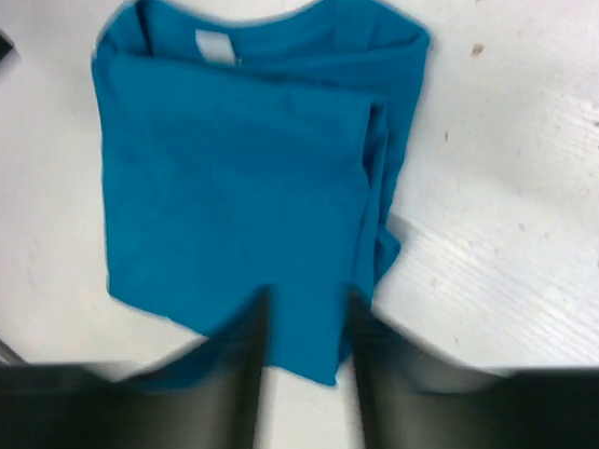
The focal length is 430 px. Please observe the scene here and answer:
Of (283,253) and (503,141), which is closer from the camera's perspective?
(503,141)

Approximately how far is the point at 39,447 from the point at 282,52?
0.259 m

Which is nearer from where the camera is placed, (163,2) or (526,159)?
(526,159)

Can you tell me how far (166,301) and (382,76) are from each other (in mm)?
220

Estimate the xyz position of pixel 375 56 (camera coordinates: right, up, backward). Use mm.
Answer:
(42, 92, -232)

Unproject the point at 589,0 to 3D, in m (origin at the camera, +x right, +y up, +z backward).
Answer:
(0.137, 0.106, -0.195)

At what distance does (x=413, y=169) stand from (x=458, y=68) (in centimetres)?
6.0

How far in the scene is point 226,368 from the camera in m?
0.076

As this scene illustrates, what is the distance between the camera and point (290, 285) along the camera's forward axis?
28.5cm

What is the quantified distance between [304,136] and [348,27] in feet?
0.219

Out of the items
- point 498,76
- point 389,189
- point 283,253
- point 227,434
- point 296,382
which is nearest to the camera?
point 227,434

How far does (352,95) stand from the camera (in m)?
0.227

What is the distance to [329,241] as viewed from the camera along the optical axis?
0.871 feet

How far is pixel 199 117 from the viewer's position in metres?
0.265

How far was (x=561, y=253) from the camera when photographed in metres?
0.227

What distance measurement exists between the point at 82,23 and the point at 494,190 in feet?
1.081

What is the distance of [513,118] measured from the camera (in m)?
0.222

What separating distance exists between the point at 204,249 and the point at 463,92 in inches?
7.71

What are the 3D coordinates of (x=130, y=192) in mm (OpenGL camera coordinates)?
(-124, 23, -315)

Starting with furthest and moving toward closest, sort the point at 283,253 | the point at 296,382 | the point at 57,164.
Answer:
the point at 57,164 → the point at 296,382 → the point at 283,253

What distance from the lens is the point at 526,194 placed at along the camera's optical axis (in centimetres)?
22.8

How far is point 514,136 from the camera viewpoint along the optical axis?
0.224 m

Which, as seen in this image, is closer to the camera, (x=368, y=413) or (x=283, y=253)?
(x=368, y=413)
